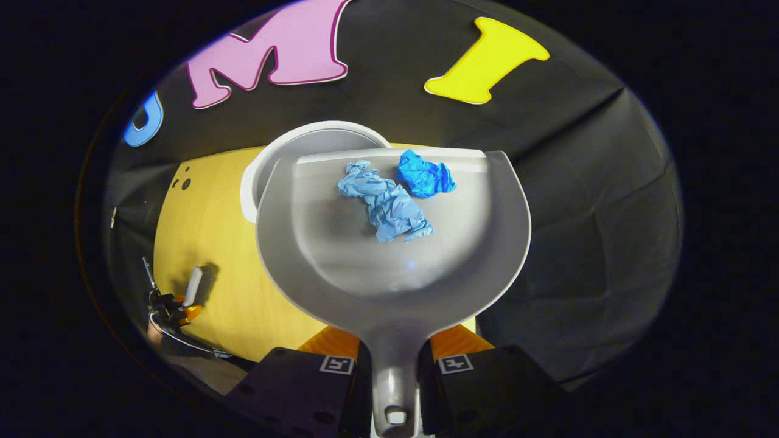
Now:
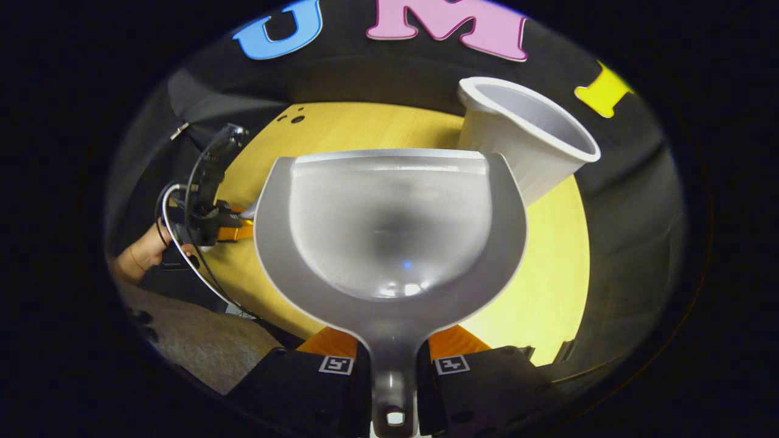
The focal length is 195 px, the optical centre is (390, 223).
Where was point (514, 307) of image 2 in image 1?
hidden
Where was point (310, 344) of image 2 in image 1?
on the gripper
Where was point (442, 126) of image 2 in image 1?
hidden
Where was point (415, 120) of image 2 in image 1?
hidden
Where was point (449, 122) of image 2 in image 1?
hidden
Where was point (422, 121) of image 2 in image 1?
hidden
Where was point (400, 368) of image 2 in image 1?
on the gripper
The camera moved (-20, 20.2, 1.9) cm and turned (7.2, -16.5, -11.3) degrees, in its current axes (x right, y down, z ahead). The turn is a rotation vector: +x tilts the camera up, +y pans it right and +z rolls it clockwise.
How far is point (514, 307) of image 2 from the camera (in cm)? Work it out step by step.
Match in image 1: hidden, so can't triangulate
Depth ≈ 28.5 cm
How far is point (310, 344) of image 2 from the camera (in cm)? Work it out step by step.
Match in image 1: it moves with the camera, so can't triangulate
Depth ≈ 8.1 cm
